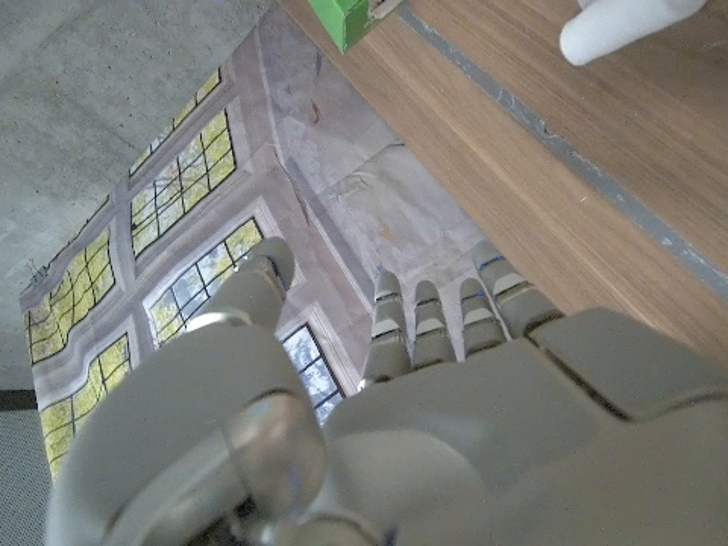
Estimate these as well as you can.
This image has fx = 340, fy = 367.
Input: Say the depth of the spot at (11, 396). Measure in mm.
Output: 1268 millimetres from the camera.
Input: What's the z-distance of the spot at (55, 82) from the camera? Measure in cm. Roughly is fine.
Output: Estimated at 76 centimetres.
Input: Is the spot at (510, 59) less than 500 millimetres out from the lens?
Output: Yes.
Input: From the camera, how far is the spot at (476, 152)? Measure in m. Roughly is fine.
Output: Roughly 0.37 metres from the viewpoint.
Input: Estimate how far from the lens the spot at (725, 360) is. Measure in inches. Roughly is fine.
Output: Approximately 9 inches.
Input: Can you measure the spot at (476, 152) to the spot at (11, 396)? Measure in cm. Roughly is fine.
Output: That's roughly 175 centimetres.
